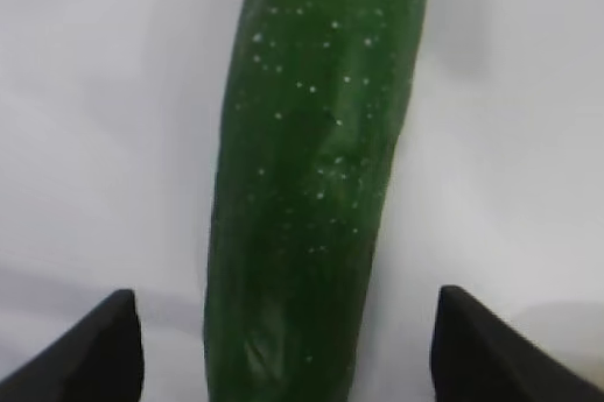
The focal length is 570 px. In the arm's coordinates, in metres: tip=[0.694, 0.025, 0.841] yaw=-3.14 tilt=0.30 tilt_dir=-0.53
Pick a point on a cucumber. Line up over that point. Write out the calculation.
Cucumber: at (310, 217)
Where the gripper would land: (301, 292)
Gap right in the image ~ 0.001 m
Gap up in the image ~ 0.019 m
Image right, in the arm's axes = (cos(yaw), sin(yaw)) = (cos(-3.14), sin(-3.14)) = (-1.000, -0.002)
Image up, in the arm's axes = (-sin(yaw), cos(yaw)) = (0.002, -1.000)
Move = gap right * image right + gap up * image up = 0.001 * (-1.000, -0.002) + 0.019 * (0.002, -1.000) = (-0.001, -0.019) m
Target = tip + move = (0.694, 0.025) + (-0.001, -0.019) = (0.693, 0.006) m
Distance to move = sqrt((-0.001)**2 + (-0.019)**2) = 0.019 m
Lined up to begin with (within 0.02 m)? 0.019 < 0.02, so yes
